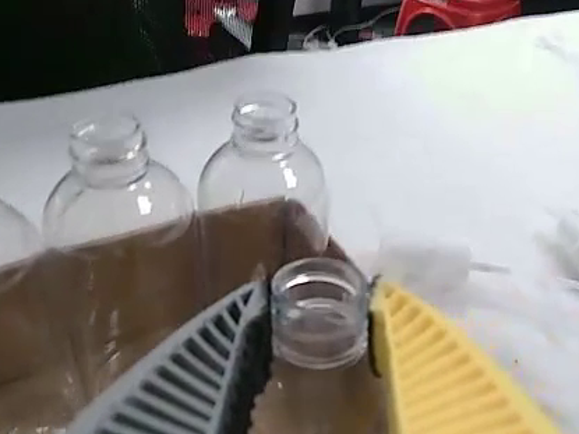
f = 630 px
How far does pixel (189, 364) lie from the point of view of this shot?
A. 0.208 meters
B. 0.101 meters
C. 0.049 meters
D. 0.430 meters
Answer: B
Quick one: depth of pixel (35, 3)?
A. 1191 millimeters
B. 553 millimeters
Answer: B
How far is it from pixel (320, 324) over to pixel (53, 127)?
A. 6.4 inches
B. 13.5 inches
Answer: B
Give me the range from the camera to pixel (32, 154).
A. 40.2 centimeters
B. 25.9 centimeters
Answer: A
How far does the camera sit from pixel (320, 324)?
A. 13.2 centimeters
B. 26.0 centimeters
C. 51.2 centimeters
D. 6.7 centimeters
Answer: A
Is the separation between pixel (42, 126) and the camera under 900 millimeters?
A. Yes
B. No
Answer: A
